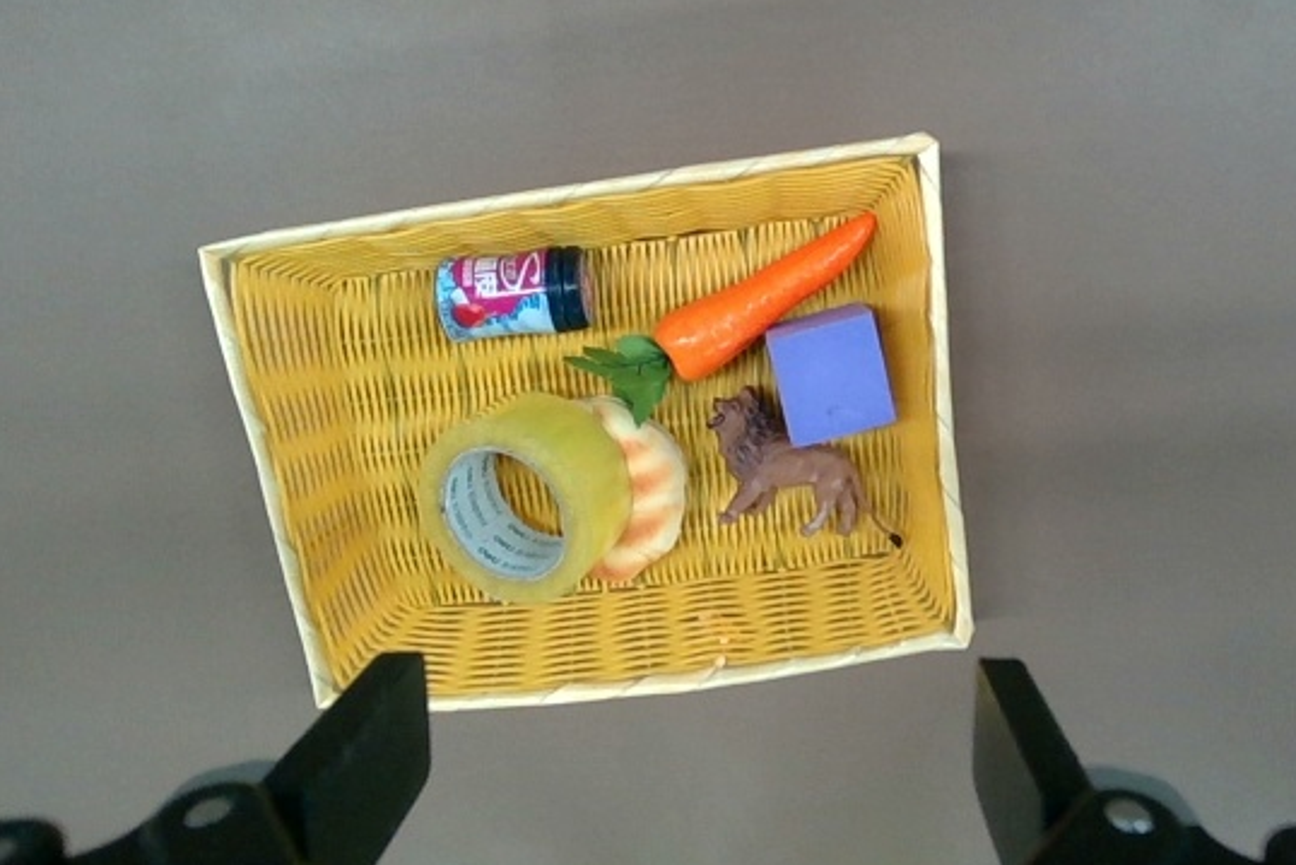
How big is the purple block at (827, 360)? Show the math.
Real span ≈ 6.7 cm
Edges: (817, 315), (845, 435)
Apparent span = √((845 - 817)² + (435 - 315)²) = 123 px
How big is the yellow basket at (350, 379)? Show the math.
Real span ≈ 38.5 cm
Edges: (266, 493), (947, 389)
Apparent span = √((947 - 266)² + (493 - 389)²) = 689 px
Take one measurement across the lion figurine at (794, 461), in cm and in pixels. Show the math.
Real span ≈ 7.4 cm
Edges: (726, 461), (851, 461)
Apparent span = 851 - 726 = 125 px
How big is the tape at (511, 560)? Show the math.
Real span ≈ 12.0 cm
Edges: (453, 566), (598, 422)
Apparent span = √((598 - 453)² + (566 - 422)²) = 204 px
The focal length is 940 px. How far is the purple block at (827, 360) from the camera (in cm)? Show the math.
Depth = focal length · real span / apparent span = 940 · 6.7 / 123 = 51.2 cm
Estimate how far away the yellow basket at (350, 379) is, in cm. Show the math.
Depth = focal length · real span / apparent span = 940 · 38.5 / 689 = 52.5 cm
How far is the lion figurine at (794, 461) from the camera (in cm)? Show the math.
Depth = focal length · real span / apparent span = 940 · 7.4 / 125 = 55.6 cm
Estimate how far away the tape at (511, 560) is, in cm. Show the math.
Depth = focal length · real span / apparent span = 940 · 12.0 / 204 = 55.3 cm
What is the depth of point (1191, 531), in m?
0.591
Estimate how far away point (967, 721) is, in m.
0.615
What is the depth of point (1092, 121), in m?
0.541
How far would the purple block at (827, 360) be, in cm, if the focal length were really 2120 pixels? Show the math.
Depth = focal length · real span / apparent span = 2120 · 6.7 / 123 = 115.5 cm
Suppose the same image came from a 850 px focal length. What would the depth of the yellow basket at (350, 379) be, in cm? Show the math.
Depth = focal length · real span / apparent span = 850 · 38.5 / 689 = 47.5 cm
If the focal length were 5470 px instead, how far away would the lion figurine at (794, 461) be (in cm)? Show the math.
Depth = focal length · real span / apparent span = 5470 · 7.4 / 125 = 323.8 cm
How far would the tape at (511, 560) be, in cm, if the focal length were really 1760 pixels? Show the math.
Depth = focal length · real span / apparent span = 1760 · 12.0 / 204 = 103.5 cm
